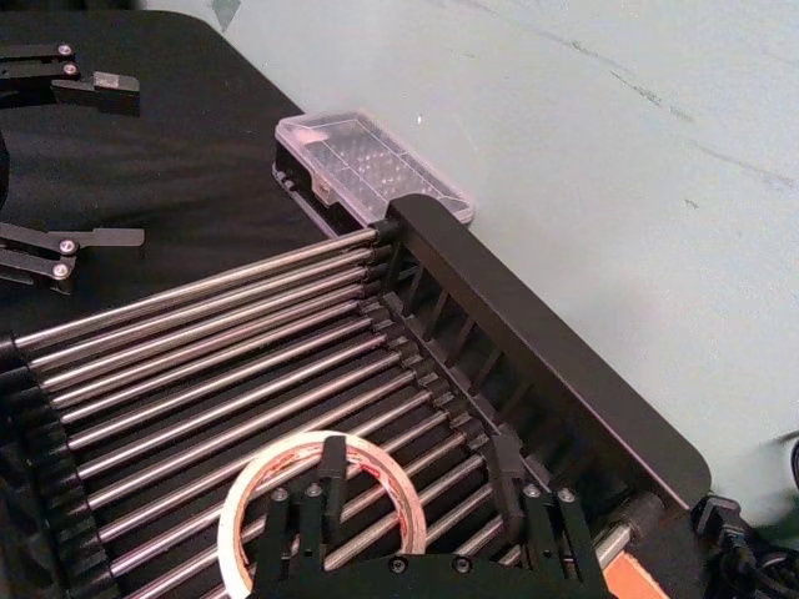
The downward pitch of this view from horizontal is 45 deg.
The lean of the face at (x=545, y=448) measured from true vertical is 2 deg.
